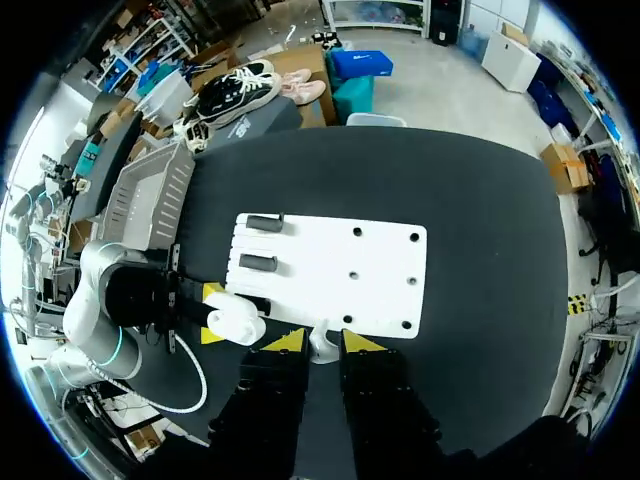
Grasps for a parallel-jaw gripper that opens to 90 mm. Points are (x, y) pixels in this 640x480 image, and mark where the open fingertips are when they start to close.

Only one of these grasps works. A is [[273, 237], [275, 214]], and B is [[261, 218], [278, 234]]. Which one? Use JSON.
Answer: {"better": "A", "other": "too_narrow"}

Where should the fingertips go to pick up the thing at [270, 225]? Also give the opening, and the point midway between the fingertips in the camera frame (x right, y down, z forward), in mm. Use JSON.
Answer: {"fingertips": [[267, 239], [271, 212]], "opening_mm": 42, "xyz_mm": [-83, -38, 312]}

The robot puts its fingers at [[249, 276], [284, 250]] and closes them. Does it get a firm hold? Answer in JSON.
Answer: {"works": true}

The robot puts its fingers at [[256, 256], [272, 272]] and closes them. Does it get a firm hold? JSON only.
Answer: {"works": false, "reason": "too_narrow"}

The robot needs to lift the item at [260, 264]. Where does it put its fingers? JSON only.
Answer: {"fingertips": [[262, 277], [266, 250]]}

